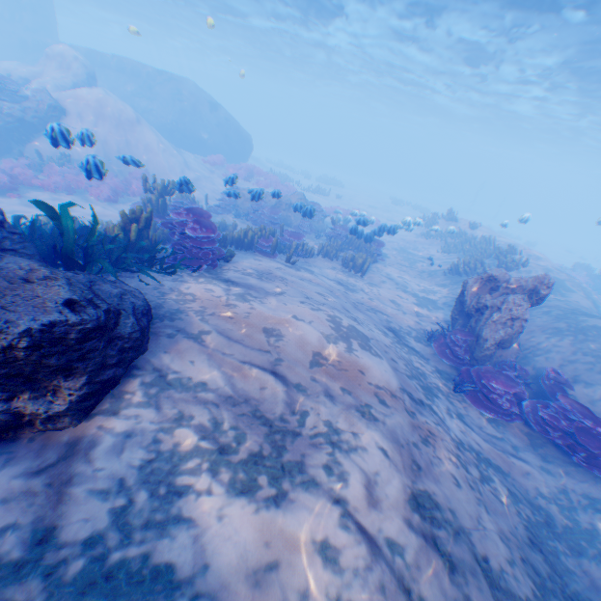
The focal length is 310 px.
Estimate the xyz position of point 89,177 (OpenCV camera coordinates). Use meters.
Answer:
(-4.73, -2.77, 6.86)

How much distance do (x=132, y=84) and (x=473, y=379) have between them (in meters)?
33.1

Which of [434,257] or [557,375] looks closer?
[557,375]

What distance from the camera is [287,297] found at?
6.56 meters

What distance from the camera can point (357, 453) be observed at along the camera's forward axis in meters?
3.49

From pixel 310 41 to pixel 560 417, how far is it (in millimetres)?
36300

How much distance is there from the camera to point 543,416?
21.5 feet

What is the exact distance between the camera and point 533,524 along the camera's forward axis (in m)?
4.81

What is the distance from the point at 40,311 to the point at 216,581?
8.64 feet

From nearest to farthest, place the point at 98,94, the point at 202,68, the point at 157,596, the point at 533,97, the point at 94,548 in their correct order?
the point at 157,596 < the point at 94,548 < the point at 98,94 < the point at 533,97 < the point at 202,68

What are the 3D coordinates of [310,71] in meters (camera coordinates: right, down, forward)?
(1.34, -31.83, 42.73)

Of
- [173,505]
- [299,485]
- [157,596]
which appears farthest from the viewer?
[299,485]

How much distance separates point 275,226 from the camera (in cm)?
1579

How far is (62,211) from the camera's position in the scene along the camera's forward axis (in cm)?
436

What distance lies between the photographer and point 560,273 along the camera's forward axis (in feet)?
46.6

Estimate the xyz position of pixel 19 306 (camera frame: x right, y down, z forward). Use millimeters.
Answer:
(-2462, 50, 2688)

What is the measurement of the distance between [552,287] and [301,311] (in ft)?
40.4

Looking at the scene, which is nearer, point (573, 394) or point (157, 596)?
point (157, 596)

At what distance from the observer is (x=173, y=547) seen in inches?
92.3

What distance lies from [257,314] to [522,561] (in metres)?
4.87

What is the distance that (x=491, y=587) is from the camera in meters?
3.10

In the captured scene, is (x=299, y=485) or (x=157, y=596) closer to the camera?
(x=157, y=596)

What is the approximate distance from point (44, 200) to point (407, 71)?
33588mm
